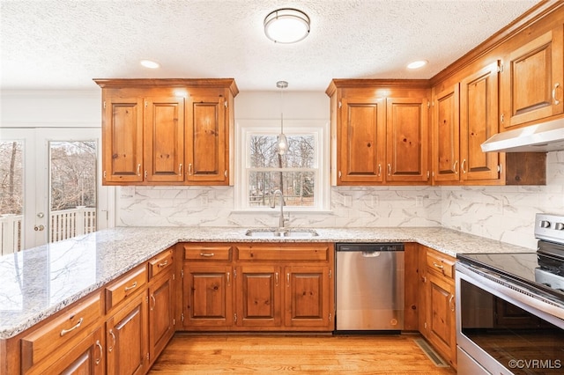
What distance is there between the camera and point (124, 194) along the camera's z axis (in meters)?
3.29

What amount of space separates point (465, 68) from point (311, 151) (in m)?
1.64

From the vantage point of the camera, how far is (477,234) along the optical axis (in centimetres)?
269

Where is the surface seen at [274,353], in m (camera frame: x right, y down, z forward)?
(-0.06, 1.35, 2.37)

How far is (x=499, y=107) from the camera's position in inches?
81.7

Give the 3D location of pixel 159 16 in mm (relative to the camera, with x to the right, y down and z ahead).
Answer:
(-768, -1079, 1836)

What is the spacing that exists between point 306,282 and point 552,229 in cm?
179

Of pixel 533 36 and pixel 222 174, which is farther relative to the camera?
pixel 222 174

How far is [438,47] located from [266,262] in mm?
2244

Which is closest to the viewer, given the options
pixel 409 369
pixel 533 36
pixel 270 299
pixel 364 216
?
pixel 533 36

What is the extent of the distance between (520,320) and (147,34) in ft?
9.26

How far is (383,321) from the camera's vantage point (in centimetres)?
261

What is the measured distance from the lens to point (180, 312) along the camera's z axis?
2596 millimetres

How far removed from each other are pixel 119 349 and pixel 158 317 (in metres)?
0.58

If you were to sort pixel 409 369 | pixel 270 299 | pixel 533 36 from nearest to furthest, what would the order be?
pixel 533 36, pixel 409 369, pixel 270 299

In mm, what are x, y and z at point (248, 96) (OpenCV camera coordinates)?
(-376, -1038, 3320)

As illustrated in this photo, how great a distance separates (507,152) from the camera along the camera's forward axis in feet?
6.64

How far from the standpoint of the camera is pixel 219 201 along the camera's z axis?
10.8ft

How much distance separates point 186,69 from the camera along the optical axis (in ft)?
8.71

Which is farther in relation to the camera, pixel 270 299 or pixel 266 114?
pixel 266 114

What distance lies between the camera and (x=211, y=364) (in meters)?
2.22

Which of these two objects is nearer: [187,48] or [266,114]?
[187,48]

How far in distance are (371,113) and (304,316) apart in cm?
205
